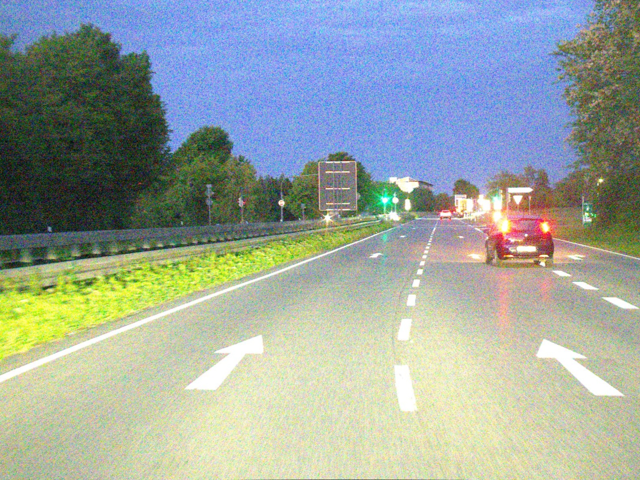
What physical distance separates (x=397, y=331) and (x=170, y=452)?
28.7ft

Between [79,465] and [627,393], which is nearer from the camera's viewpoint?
[79,465]

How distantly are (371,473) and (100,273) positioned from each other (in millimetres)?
13610

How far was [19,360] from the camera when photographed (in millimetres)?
13508

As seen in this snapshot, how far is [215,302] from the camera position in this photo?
22.4 meters

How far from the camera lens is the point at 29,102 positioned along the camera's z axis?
60.0m

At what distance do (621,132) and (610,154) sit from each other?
17.6 feet

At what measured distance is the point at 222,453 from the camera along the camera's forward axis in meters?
8.77

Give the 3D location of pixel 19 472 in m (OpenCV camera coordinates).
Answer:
(-1.74, 1.34, 7.97)

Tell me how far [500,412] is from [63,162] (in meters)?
60.8

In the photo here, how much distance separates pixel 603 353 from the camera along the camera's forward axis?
49.6 feet

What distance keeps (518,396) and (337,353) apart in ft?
11.6

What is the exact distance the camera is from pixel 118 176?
76.8m

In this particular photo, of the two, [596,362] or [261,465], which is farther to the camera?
[596,362]

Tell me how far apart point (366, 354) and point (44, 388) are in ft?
13.8

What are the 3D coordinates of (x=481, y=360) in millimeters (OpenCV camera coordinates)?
(1677, 1241, 14180)

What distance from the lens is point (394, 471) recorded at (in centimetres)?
818

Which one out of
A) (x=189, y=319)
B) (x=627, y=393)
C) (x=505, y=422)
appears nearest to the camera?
(x=505, y=422)

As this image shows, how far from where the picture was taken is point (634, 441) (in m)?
9.23

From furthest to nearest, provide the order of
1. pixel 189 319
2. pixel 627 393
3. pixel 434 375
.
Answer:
pixel 189 319 > pixel 434 375 > pixel 627 393

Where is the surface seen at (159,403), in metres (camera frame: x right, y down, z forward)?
(-1.27, 1.28, 10.84)

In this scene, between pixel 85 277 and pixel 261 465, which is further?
pixel 85 277

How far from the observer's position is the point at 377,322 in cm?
1871
